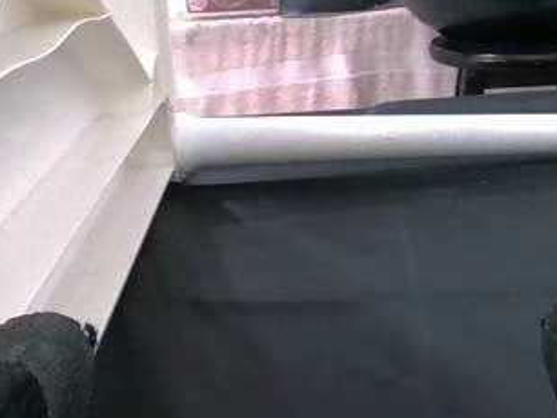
the spot at (521, 209) observed depth: 0.438 meters
the spot at (71, 368) depth (from camera): 0.090 meters
the spot at (186, 189) depth value: 0.513 meters
